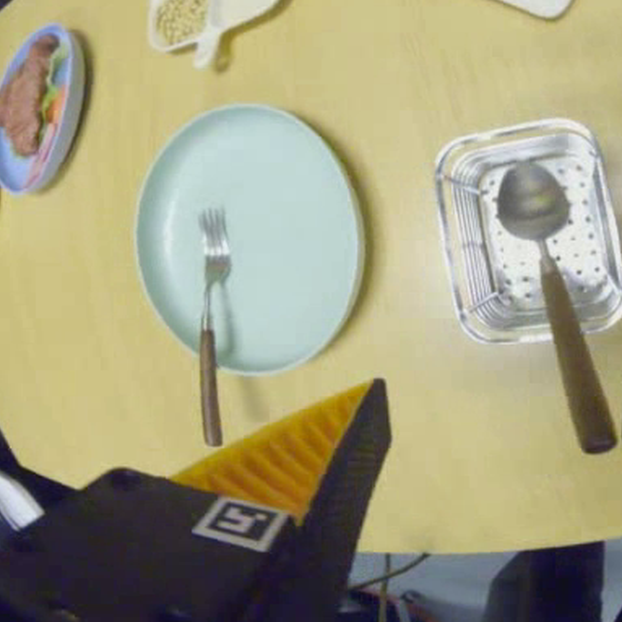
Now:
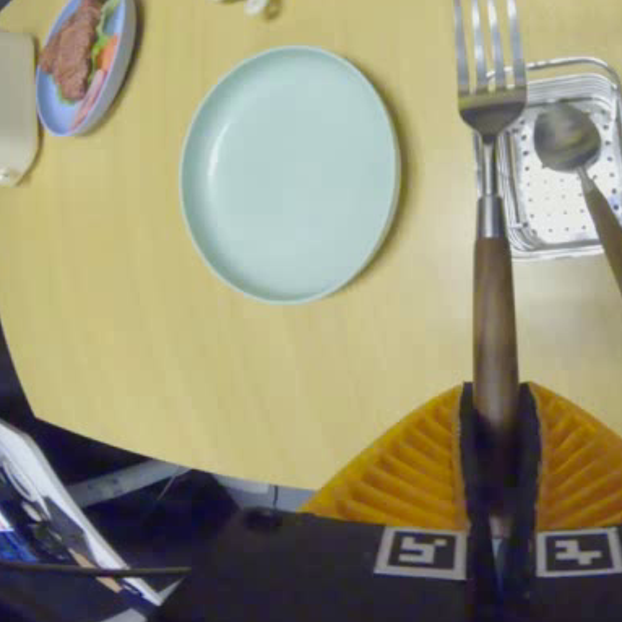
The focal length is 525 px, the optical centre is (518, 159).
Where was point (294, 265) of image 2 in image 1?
[259, 335]
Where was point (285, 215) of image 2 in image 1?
[246, 282]
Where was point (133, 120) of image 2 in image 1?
[87, 178]
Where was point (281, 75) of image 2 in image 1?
[233, 132]
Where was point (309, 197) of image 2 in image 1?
[270, 264]
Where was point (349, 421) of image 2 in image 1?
hidden
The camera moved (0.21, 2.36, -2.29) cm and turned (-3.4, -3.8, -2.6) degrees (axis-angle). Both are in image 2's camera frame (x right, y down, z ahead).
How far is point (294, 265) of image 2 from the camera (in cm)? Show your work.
Same point in image 1: (259, 335)
Lens distortion: too large to triangulate
Depth ≈ 35.7 cm
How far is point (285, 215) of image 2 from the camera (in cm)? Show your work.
Same point in image 1: (246, 282)
Lens distortion: too large to triangulate
Depth ≈ 36.8 cm
